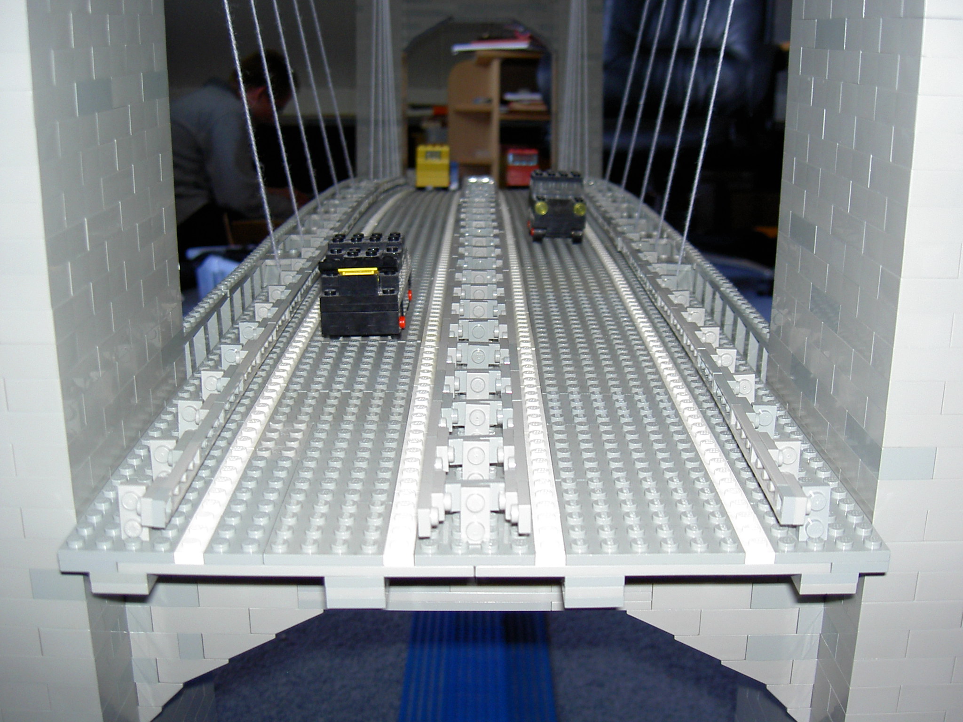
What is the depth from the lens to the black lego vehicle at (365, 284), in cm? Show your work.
Opposite edges: (360, 232), (360, 335)
Actual span parallel to the image plane ≈ 4.5 cm
Apparent span = 335 - 232 = 103 px
Focal length ≈ 1080 px
Distance = focal length · actual span / apparent span = 1080 · 4.5 / 103 = 47.2 cm
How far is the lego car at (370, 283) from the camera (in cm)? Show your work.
Opposite edges: (360, 232), (360, 335)
Actual span parallel to the image plane ≈ 4.5 cm
Apparent span = 335 - 232 = 103 px
Distance = focal length · actual span / apparent span = 1080 · 4.5 / 103 = 47.2 cm
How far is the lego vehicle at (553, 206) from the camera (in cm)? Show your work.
Opposite edges: (557, 170), (557, 237)
Actual span parallel to the image plane ≈ 4.4 cm
Apparent span = 237 - 170 = 67 px
Distance = focal length · actual span / apparent span = 1080 · 4.4 / 67 = 70.9 cm
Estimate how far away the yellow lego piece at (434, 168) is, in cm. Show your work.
Opposite edges: (433, 144), (433, 187)
Actual span parallel to the image plane ≈ 4.3 cm
Apparent span = 187 - 144 = 43 px
Distance = focal length · actual span / apparent span = 1080 · 4.3 / 43 = 108.0 cm
